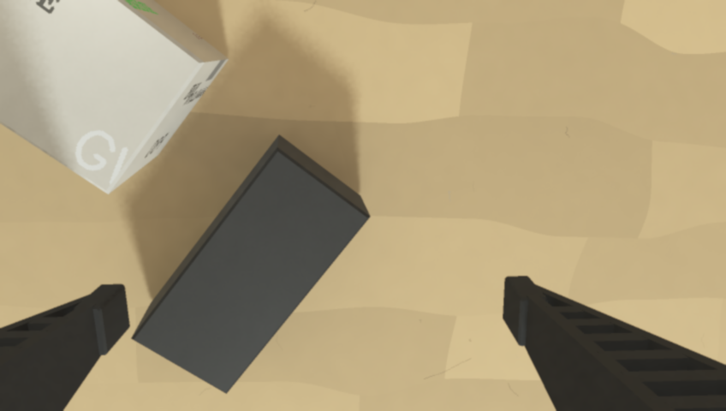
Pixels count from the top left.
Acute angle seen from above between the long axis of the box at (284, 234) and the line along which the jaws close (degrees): 50
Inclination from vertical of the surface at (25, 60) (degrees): 90
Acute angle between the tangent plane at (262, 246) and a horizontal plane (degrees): 0
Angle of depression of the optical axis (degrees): 73
